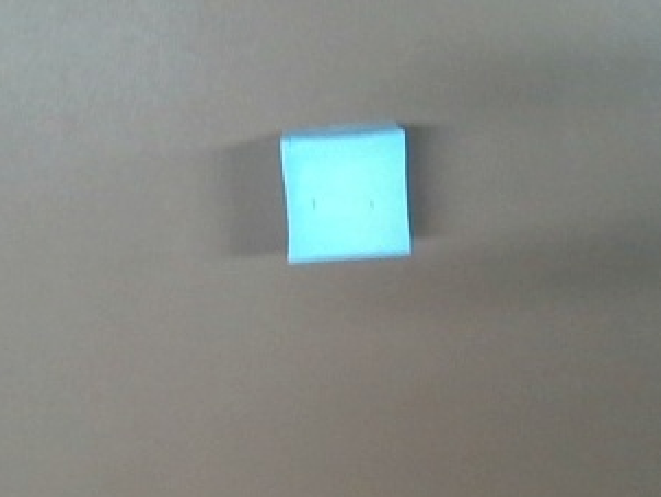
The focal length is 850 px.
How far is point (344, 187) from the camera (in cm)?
40.8
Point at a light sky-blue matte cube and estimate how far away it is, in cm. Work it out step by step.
Pixel: (344, 174)
Edge pixels: (342, 130), (350, 258)
Size in pixels = sqrt((350 - 342)**2 + (258 - 130)**2) = 128 px
Physical size ~ 6.2 cm
Depth = focal length * physical size / size in pixels = 850 * 6.2 / 128 = 41.2 cm
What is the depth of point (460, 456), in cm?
51.0
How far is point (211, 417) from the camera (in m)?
0.51
